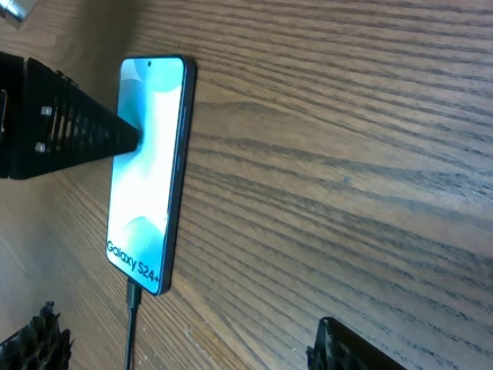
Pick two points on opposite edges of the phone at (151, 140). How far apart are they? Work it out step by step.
Physical size ≈ 15.5 cm
Edge pixels: (140, 284), (159, 56)
Size in the image = √((159 − 140)² + (284 − 56)²) = 229 px
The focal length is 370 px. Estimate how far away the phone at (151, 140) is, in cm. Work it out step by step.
Distance from the camera = focal length × physical size ÷ size in the image = 370 × 15.5 ÷ 229 = 25.0 cm
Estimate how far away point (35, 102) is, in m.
0.20
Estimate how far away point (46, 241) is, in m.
0.41
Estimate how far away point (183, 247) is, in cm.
23.9
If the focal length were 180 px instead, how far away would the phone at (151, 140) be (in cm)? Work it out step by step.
Distance from the camera = focal length × physical size ÷ size in the image = 180 × 15.5 ÷ 229 = 12.2 cm
